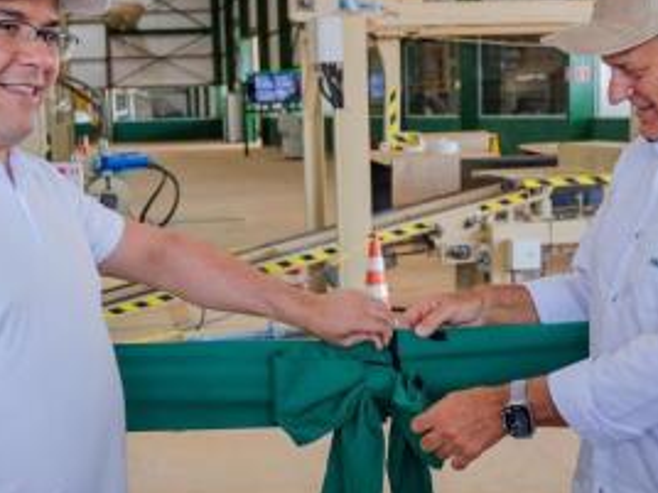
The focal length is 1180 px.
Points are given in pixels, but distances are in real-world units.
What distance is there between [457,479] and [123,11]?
14613mm

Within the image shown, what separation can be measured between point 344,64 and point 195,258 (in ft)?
14.5

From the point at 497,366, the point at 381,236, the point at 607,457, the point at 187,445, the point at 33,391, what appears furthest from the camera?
the point at 381,236

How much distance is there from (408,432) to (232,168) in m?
21.4

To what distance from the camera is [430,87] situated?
2248 cm

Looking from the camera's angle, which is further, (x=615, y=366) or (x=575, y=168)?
(x=575, y=168)

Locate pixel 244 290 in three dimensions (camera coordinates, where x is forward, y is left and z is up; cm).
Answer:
(203, 15, -8)

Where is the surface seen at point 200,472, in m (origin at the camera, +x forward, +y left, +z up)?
(4.76, 0.52, -0.92)

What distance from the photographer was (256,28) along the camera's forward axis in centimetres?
3385

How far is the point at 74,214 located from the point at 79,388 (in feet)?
0.99

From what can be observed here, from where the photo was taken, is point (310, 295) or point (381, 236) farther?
point (381, 236)

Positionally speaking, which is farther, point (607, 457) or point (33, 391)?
point (607, 457)

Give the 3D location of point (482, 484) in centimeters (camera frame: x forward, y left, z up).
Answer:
(448, -59, -91)

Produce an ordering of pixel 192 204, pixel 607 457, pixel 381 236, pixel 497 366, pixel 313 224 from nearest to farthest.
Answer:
1. pixel 607 457
2. pixel 497 366
3. pixel 381 236
4. pixel 313 224
5. pixel 192 204

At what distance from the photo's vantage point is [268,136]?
32879mm

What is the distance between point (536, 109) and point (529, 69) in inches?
26.6

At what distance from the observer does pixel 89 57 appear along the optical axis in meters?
37.2

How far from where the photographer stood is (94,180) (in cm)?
1015

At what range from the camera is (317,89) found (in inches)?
292

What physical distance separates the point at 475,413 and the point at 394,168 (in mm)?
7137

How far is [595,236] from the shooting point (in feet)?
6.61

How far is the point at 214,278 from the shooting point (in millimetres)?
2022

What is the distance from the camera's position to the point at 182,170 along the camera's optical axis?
2305 cm
